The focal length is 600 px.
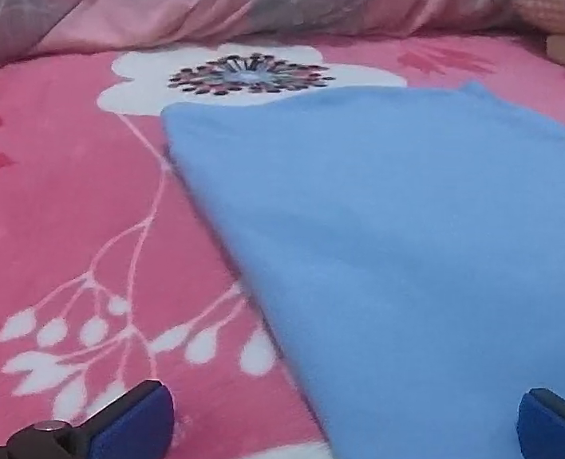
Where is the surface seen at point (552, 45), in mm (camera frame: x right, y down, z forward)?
(297, -211, 604)

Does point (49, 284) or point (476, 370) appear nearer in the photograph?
point (476, 370)

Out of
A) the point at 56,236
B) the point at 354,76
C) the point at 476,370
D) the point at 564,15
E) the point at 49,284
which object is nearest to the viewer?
the point at 476,370

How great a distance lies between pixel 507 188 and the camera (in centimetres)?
25.1

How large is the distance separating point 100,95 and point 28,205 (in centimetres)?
19.6

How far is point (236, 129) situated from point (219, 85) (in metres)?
0.159

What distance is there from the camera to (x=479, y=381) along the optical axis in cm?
15.3

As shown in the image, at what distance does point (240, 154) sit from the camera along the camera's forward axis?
0.915ft

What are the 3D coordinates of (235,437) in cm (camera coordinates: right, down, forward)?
(-1.3, 5.2, 14.6)

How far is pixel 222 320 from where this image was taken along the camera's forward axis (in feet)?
0.622

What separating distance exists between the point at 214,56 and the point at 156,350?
406mm

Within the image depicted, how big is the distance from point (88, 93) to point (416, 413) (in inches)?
15.34

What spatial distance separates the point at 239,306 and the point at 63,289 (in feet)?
0.218

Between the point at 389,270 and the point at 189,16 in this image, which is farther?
the point at 189,16

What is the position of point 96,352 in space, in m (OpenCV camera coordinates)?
(-0.057, 0.037, 0.176)

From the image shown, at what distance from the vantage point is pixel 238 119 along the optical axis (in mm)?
320

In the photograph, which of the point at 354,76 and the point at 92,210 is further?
the point at 354,76

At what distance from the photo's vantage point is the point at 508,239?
0.699ft

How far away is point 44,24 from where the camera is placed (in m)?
0.523

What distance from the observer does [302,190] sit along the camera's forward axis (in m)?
0.245

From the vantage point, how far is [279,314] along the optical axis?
7.08 inches

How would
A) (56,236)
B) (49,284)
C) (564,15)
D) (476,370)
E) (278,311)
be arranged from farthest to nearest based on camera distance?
(564,15)
(56,236)
(49,284)
(278,311)
(476,370)

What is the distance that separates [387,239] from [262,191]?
0.189 feet
